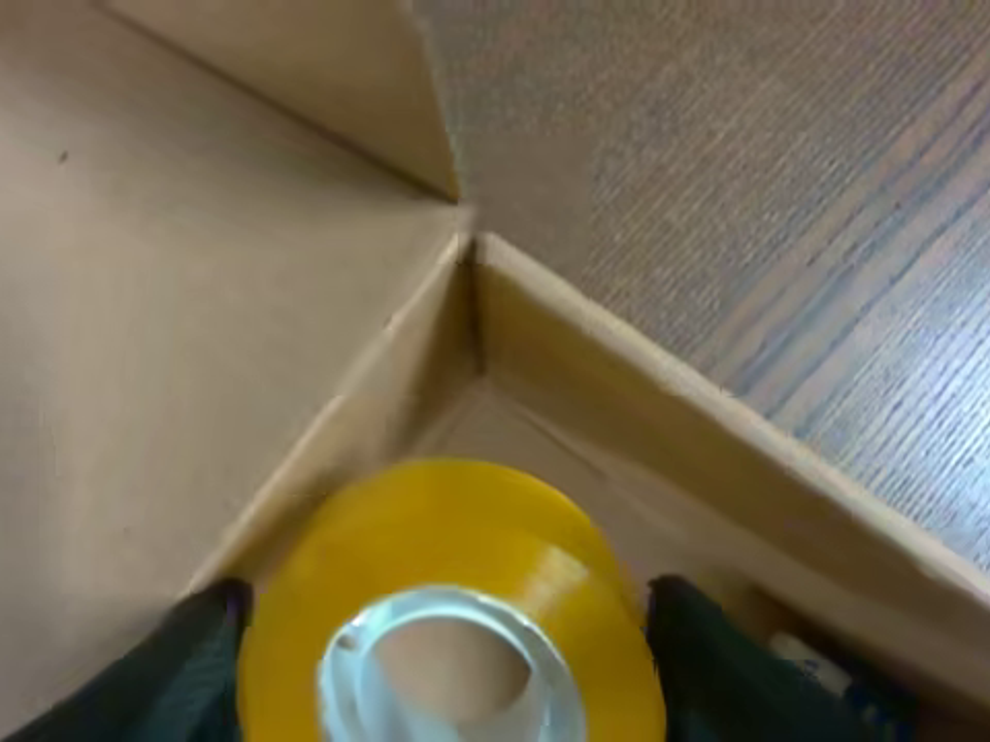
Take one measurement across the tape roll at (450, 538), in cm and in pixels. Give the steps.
True size ≈ 4.6 cm
Edge pixels: (258, 600), (634, 600)
Apparent size = 634 - 258 = 376 px
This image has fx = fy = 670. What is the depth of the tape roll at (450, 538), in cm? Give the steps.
Depth = focal length * true size / apparent size = 670 * 4.6 / 376 = 8.2 cm
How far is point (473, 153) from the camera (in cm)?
20.4
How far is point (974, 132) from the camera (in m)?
0.196
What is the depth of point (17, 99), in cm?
11.7
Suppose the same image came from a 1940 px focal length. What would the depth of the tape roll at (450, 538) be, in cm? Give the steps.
Depth = focal length * true size / apparent size = 1940 * 4.6 / 376 = 23.7 cm
